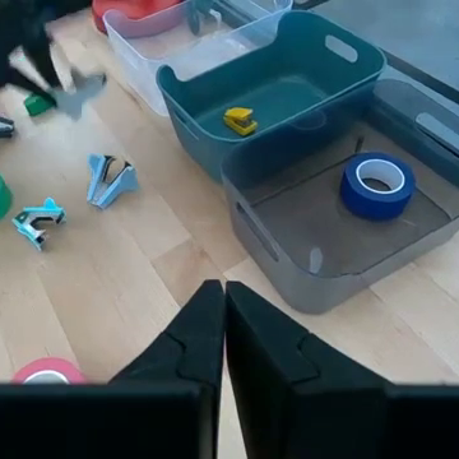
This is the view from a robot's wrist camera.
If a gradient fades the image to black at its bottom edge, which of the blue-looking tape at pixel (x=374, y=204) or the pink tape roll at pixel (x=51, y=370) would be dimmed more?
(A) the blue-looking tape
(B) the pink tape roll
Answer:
(B)
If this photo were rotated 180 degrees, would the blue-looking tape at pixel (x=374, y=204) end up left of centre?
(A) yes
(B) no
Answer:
(A)
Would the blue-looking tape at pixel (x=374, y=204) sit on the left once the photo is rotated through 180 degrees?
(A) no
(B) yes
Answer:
(B)
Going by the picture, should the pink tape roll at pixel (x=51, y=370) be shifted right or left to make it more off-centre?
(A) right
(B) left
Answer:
(B)
